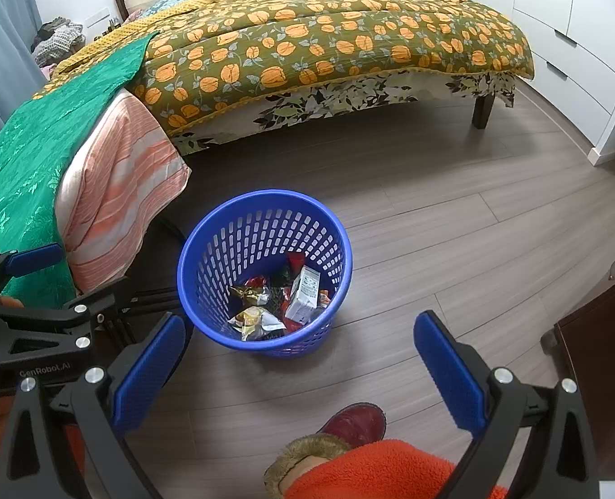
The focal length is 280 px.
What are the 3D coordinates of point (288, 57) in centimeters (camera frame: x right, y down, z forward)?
(-3.6, -38.7, 46.4)

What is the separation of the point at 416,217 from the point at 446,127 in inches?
18.91

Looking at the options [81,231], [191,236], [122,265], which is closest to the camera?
[81,231]

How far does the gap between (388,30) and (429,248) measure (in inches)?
21.13

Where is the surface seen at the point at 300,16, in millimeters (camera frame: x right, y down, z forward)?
(-10, -526, 462)

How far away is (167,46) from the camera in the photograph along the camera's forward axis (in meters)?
0.441

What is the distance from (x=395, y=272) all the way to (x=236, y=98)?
20.50 inches

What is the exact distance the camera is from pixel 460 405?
0.069 metres

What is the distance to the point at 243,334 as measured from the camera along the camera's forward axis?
1.499 ft

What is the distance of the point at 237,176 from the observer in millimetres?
824

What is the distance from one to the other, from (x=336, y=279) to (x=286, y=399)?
0.271m

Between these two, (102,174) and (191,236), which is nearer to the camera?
(102,174)

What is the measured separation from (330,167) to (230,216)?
1.483 feet

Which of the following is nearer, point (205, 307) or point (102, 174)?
point (102, 174)

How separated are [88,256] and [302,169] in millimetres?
651

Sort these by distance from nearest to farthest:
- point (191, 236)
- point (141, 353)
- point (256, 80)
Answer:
1. point (141, 353)
2. point (191, 236)
3. point (256, 80)

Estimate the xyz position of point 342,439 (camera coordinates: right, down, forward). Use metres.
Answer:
(0.060, 0.308, 0.370)

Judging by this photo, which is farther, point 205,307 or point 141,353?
point 205,307

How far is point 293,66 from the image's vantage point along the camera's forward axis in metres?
0.470

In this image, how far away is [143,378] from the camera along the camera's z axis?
73 millimetres

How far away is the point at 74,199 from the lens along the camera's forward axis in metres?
0.213

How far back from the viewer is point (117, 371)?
6.7cm

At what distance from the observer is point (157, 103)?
463mm
